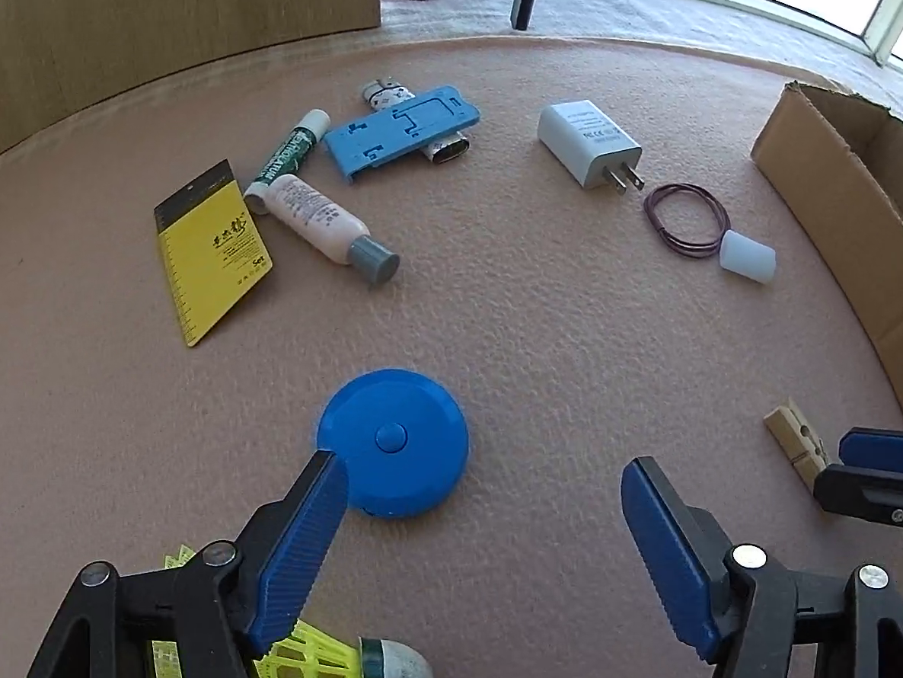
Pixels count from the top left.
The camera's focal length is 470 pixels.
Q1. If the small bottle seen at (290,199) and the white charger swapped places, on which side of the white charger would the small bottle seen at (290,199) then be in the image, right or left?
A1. right

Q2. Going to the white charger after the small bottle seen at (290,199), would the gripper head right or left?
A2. right

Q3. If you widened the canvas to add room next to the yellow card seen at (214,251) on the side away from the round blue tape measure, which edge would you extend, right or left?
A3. left

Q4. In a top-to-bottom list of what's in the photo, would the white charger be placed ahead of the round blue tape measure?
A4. yes

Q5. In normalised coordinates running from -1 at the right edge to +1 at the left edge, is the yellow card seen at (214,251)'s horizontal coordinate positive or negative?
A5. positive

